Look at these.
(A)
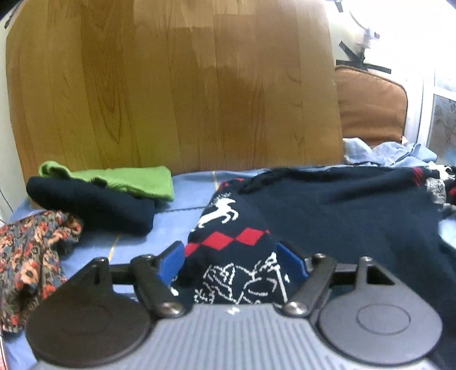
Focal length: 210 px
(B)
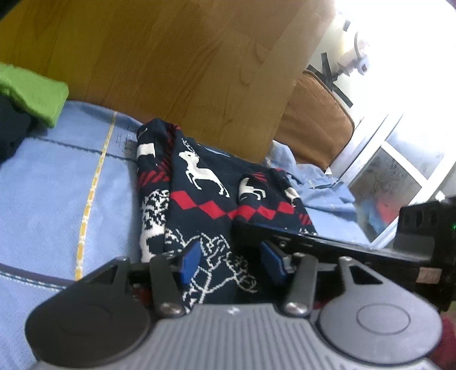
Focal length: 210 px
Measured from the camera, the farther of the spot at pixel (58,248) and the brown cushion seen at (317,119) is the brown cushion seen at (317,119).
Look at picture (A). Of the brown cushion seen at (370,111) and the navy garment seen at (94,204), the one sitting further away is the brown cushion.
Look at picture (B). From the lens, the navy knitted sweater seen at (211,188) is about 21.5 centimeters away.
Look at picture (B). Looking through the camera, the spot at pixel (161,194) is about 17.6 centimeters away.
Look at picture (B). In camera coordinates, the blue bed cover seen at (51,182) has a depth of 14.3 centimeters.
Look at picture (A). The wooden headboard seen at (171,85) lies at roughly 35.0 centimeters from the camera.
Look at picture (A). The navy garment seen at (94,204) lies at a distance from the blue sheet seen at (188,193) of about 17.0 centimeters.
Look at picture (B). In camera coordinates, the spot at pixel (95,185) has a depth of 17.6 centimeters.
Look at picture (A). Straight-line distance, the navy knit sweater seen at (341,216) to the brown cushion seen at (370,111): 38.9 centimeters.
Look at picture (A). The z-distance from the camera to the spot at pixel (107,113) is 34.3 centimeters.
